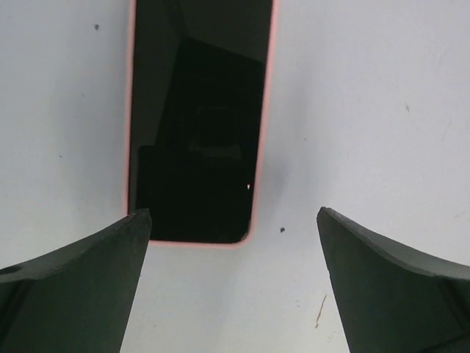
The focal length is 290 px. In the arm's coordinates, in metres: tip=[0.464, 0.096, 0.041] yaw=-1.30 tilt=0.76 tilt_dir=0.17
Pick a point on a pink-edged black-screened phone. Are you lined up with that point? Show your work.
Pink-edged black-screened phone: pixel (198, 125)
Going straight down, the gripper lands at: (231, 205)
Offset right in the picture ≈ -0.018 m
Offset up in the picture ≈ 0.046 m
Picture right, in the arm's axes = (cos(yaw), sin(yaw)) = (cos(-1.30), sin(-1.30)) = (0.267, -0.964)
Picture up, in the arm's axes = (-sin(yaw), cos(yaw)) = (0.964, 0.267)
Move = offset right · picture right + offset up · picture up = -0.018 · (0.267, -0.964) + 0.046 · (0.964, 0.267) = (0.040, 0.030) m
Target = tip + move = (0.464, 0.096) + (0.040, 0.030) = (0.504, 0.126) m
Length of the move = √(0.040² + 0.030²) = 0.050 m
Lined up (within 0.02 m)? 0.050 ≥ 0.02, so no
